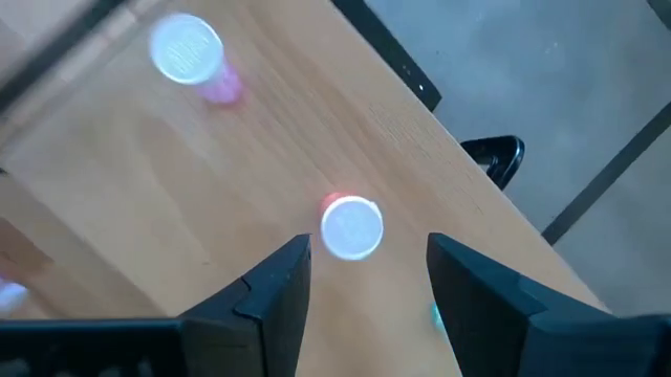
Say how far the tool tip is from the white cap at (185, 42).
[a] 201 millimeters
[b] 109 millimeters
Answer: b
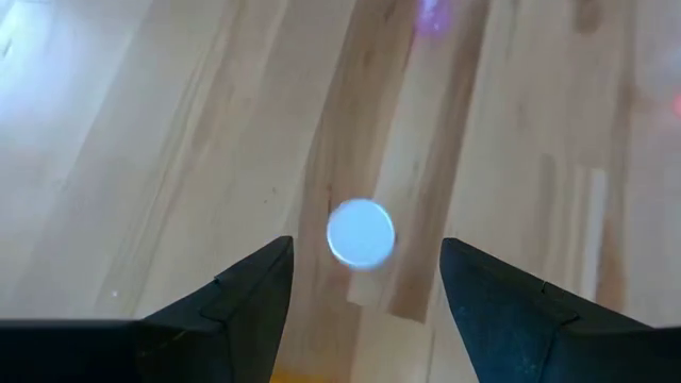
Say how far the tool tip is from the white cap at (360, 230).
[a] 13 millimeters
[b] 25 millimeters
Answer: b
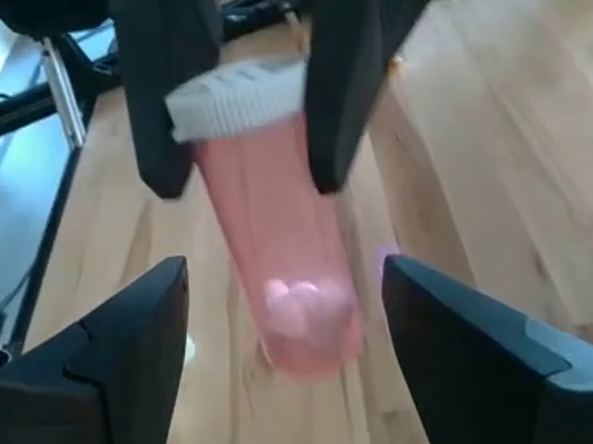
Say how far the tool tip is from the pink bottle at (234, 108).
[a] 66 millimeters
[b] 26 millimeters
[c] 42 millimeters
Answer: c
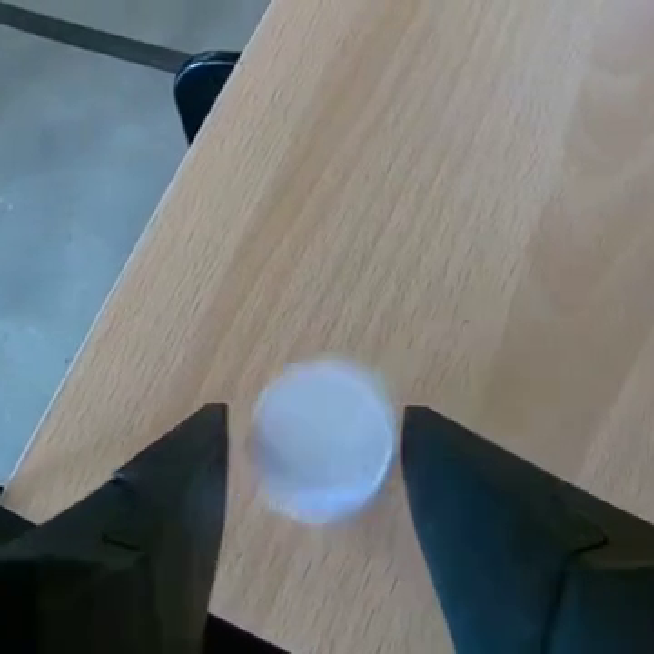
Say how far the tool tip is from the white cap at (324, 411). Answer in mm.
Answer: 12 millimeters.
